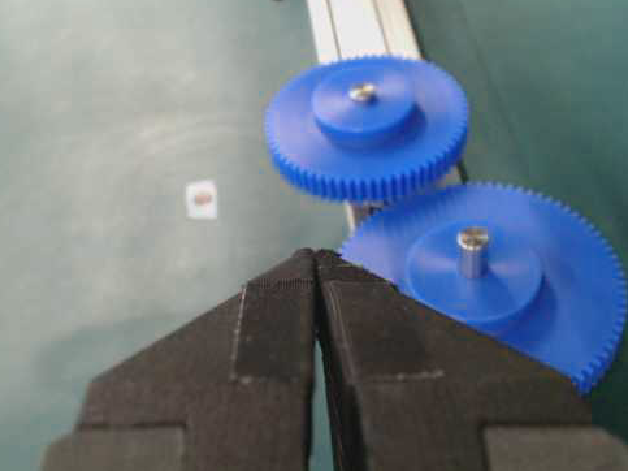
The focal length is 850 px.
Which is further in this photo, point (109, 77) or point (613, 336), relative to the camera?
point (109, 77)

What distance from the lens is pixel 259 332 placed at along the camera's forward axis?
0.111 meters

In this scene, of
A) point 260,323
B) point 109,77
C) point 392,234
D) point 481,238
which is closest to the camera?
point 260,323

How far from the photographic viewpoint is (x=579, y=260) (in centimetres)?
37.7

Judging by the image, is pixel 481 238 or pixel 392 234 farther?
pixel 392 234

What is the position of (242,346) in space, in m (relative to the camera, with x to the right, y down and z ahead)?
(-0.009, 0.014, 0.105)

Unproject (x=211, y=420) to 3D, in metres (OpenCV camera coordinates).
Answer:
(-0.010, 0.018, 0.083)

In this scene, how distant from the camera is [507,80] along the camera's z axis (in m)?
0.559

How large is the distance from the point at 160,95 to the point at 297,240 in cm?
18.5

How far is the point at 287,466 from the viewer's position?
0.084 m

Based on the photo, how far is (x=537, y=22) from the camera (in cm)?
59.8

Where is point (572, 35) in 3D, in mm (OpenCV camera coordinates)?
(176, -136, 582)

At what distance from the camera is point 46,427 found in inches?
16.48

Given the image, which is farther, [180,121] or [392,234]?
[180,121]

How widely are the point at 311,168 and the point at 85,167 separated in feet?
0.750

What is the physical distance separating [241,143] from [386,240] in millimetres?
183

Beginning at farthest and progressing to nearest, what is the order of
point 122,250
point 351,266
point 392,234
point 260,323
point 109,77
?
point 109,77 > point 122,250 > point 392,234 > point 351,266 > point 260,323

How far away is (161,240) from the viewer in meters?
0.500

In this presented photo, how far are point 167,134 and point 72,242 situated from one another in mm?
106

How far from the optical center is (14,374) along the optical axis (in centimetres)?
44.5

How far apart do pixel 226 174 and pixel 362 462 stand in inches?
17.97

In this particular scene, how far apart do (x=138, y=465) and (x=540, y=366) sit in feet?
0.159

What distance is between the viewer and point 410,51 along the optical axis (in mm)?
564
